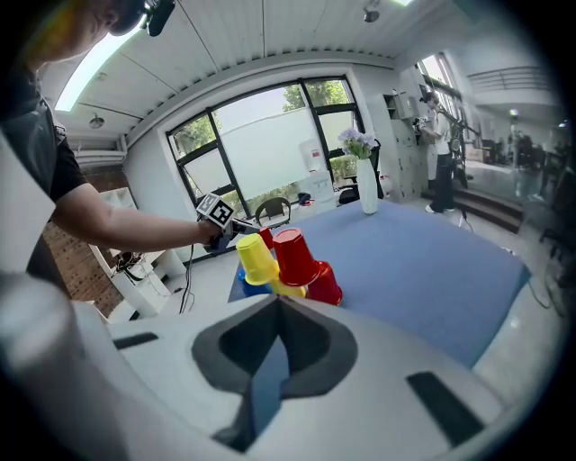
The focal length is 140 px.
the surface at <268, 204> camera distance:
206.6 cm
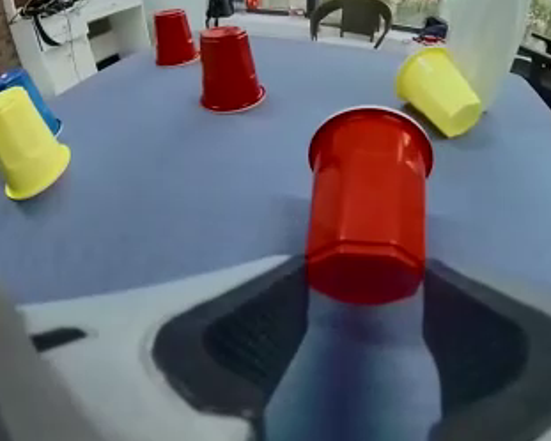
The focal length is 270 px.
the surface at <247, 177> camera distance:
21.3 cm
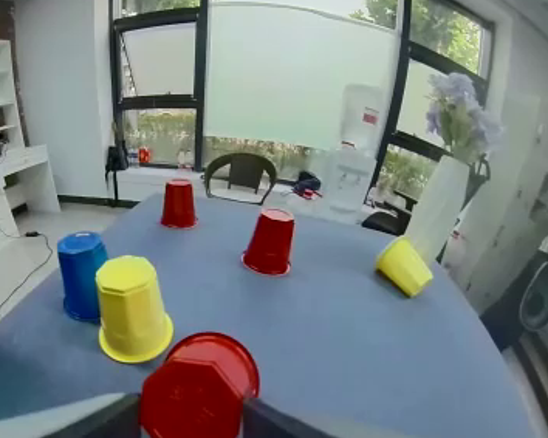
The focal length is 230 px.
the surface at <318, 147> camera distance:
241.7 cm
